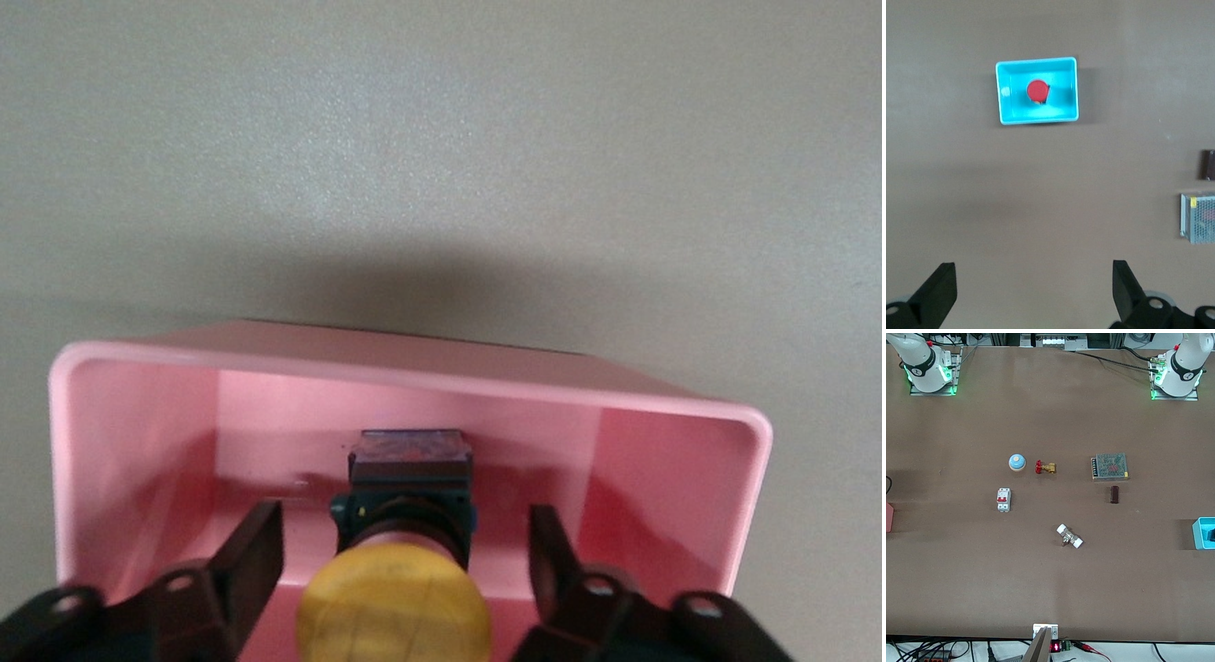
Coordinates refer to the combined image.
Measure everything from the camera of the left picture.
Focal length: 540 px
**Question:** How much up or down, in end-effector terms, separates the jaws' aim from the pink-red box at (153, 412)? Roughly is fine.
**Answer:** About 4 cm up.

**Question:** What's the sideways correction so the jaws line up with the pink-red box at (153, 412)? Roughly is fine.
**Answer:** Estimate: 6 cm left.

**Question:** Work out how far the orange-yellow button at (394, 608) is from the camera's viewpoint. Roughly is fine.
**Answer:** 10 cm from the camera.

